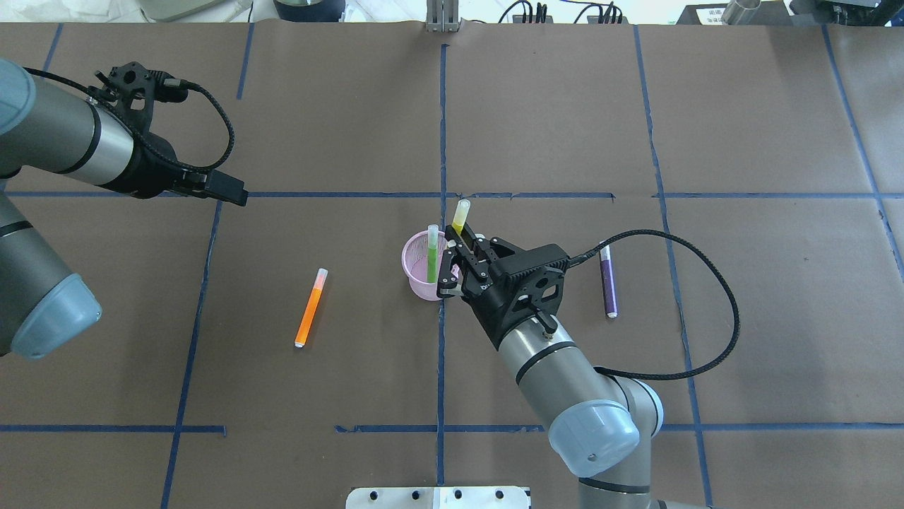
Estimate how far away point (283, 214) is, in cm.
88.5
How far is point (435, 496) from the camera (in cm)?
69.9
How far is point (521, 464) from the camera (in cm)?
73.9
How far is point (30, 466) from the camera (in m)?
0.731
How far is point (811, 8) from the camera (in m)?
1.189
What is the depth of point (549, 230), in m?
0.878
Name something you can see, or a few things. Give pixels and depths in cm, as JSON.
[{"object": "orange highlighter pen", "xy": [322, 273], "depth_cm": 83.5}, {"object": "steel cup", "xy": [737, 12], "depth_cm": 107.5}, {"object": "aluminium frame post", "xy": [443, 16], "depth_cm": 99.2}, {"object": "blue saucepan with lid", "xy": [291, 10], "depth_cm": 110.4}]
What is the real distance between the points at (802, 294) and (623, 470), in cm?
54.7
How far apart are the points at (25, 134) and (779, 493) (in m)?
1.001
